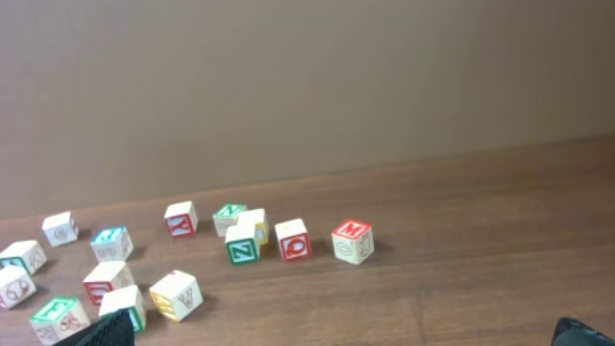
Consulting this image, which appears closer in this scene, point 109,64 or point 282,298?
point 282,298

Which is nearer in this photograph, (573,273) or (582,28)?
(573,273)

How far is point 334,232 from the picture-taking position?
433 millimetres

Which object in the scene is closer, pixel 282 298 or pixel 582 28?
pixel 282 298

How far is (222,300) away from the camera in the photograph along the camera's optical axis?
0.413 metres

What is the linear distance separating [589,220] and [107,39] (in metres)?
0.610

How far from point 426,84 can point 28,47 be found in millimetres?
523

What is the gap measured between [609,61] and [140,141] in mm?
665

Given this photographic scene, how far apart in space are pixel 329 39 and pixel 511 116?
0.928 feet

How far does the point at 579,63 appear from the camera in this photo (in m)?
0.565

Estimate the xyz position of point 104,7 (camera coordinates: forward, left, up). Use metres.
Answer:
(0.561, 0.252, 0.207)

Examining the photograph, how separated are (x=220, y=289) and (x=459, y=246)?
24.1 centimetres

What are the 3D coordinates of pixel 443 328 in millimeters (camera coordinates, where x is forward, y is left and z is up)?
(330, -108, -122)

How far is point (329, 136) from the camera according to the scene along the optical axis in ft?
2.037

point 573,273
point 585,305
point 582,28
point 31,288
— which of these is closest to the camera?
point 585,305

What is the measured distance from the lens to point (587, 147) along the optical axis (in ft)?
1.891

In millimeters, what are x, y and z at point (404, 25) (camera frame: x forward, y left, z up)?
(556, -127, 191)

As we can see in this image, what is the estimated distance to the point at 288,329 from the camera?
362 mm

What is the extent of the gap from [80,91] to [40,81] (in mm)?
51

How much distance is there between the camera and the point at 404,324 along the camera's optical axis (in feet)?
1.125

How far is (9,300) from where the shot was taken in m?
0.464

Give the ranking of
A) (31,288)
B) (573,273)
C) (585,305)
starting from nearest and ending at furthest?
1. (585,305)
2. (573,273)
3. (31,288)

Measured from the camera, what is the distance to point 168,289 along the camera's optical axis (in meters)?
0.395
